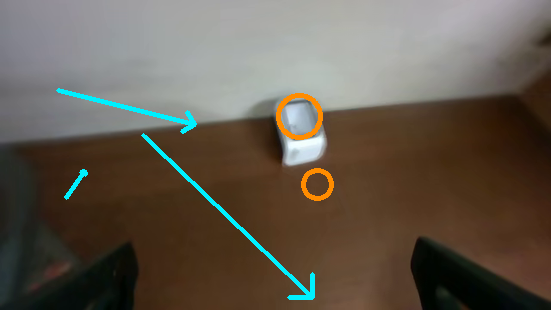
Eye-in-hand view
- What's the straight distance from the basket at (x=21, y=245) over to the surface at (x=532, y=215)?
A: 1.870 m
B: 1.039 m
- B
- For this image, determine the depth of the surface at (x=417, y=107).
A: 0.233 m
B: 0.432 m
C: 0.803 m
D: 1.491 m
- C
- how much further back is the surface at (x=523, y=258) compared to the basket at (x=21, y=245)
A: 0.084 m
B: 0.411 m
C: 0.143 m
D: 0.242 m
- C
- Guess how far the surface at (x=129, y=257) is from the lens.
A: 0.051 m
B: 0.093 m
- B
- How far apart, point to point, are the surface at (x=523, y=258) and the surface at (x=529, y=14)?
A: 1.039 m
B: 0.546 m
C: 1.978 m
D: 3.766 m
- B
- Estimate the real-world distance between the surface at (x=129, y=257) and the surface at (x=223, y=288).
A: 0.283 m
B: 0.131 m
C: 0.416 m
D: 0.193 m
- C
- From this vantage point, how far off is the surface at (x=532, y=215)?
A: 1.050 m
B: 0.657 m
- B
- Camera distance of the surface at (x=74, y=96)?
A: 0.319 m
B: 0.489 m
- B
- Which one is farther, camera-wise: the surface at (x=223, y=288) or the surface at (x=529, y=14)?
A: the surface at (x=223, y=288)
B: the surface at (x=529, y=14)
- B
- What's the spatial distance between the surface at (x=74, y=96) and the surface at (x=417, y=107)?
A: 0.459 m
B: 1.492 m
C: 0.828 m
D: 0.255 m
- C
